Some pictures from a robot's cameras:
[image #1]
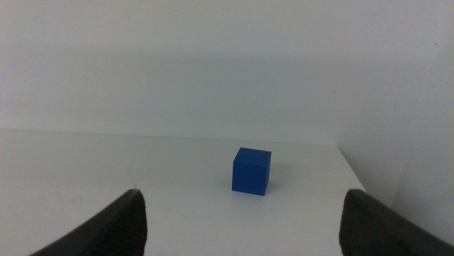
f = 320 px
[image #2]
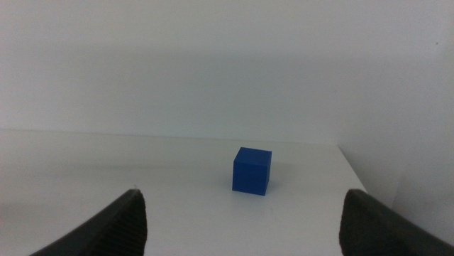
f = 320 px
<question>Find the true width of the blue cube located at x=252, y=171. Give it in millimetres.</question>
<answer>54 mm.</answer>
